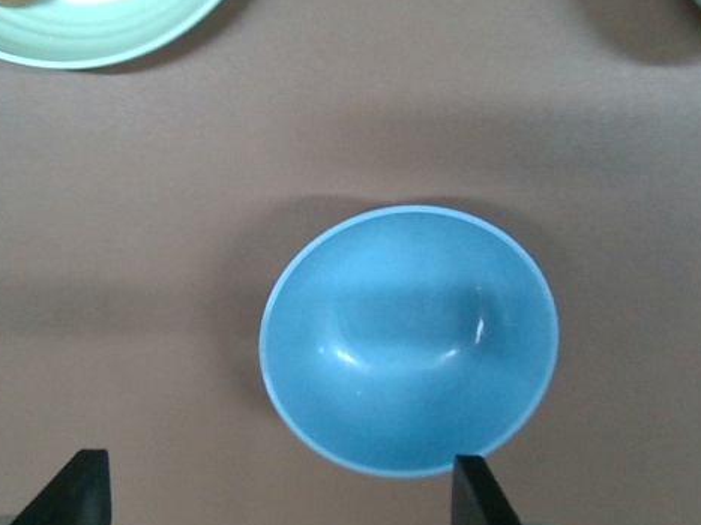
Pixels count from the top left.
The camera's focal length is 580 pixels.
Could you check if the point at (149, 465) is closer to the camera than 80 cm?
Yes
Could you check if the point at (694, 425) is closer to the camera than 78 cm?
Yes
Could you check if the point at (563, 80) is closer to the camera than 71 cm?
Yes
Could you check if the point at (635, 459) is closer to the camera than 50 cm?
Yes
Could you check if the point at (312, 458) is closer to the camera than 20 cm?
No
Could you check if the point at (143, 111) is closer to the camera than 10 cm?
No
